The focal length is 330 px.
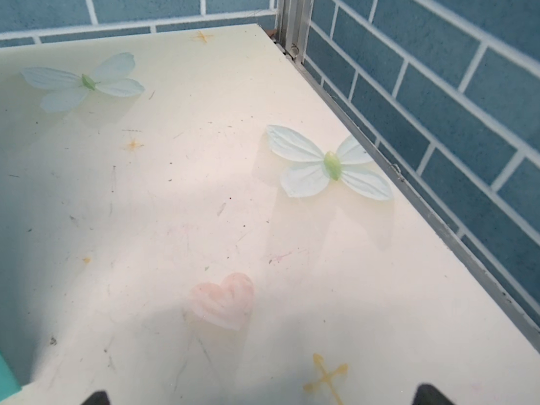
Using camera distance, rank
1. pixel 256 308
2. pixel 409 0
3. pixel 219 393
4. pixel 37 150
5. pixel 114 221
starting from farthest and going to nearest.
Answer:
pixel 409 0, pixel 37 150, pixel 114 221, pixel 256 308, pixel 219 393

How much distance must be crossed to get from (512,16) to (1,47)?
18.97 inches

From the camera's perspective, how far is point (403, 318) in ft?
0.65

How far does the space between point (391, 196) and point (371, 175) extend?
0.02m

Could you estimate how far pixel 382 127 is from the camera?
362 millimetres

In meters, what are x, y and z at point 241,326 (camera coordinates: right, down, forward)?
(-0.016, 0.064, 0.180)

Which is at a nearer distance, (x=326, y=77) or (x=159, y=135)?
(x=159, y=135)

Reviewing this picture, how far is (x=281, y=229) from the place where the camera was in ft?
0.75

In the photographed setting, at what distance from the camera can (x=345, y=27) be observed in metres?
0.38

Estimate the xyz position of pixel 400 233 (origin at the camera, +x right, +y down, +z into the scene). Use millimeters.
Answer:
(92, 21, 240)

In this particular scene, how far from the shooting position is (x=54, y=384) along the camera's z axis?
149mm

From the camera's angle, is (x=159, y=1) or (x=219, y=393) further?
(x=159, y=1)

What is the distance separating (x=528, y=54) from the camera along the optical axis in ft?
0.74

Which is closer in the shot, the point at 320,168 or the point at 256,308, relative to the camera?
the point at 256,308

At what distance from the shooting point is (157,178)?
9.61 inches

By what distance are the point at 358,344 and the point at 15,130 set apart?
30.0 centimetres

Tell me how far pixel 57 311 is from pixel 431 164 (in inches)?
12.29

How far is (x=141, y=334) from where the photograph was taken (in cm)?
16.9

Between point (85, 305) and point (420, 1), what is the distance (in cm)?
33.2

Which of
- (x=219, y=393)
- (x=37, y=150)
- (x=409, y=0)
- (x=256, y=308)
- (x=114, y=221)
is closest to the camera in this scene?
(x=219, y=393)

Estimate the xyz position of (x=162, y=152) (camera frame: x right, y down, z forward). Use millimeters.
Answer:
(-87, -37, 263)

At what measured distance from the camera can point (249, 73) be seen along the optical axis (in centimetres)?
36.4

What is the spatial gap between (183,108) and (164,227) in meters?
0.13
